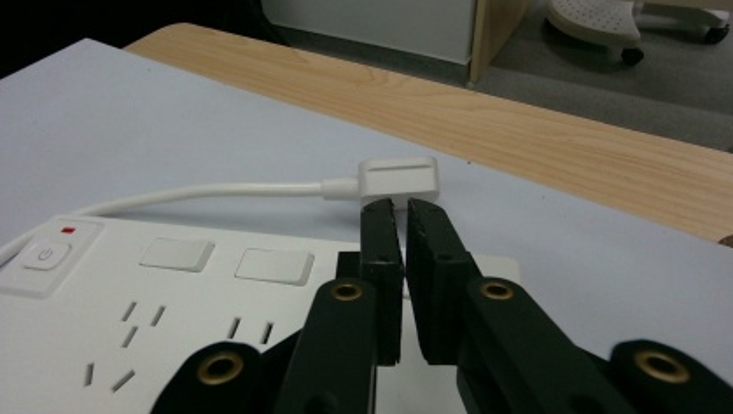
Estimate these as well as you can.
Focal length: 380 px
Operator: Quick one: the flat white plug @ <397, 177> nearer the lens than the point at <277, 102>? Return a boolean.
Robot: True
